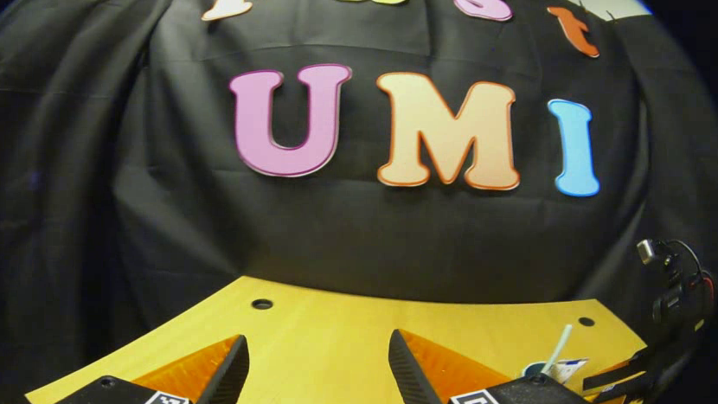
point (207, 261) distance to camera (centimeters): 67
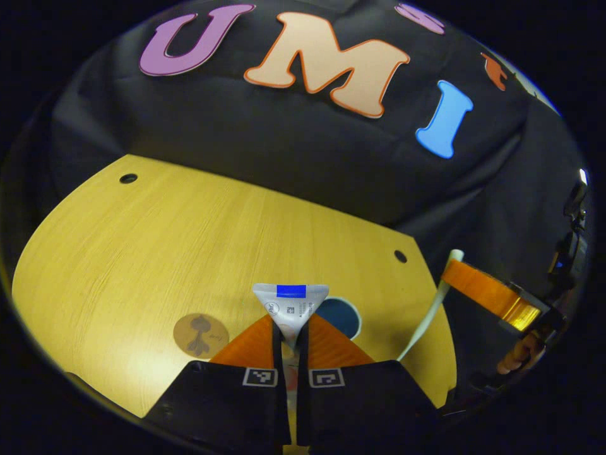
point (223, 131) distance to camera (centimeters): 44
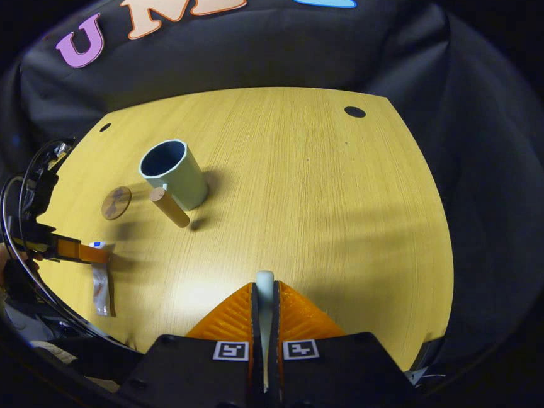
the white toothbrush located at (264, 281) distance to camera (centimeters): 14
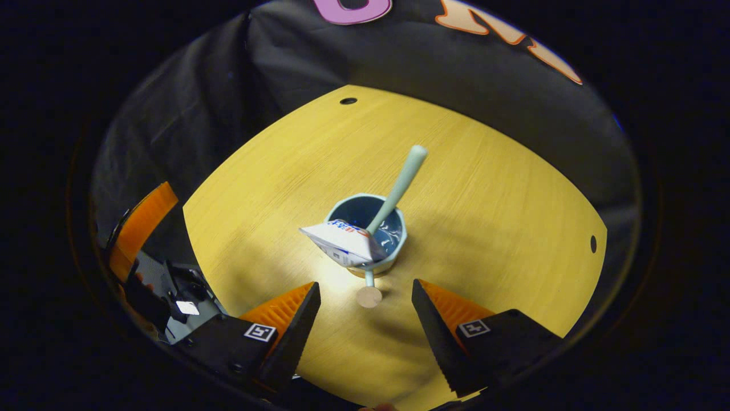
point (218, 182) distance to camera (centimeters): 37
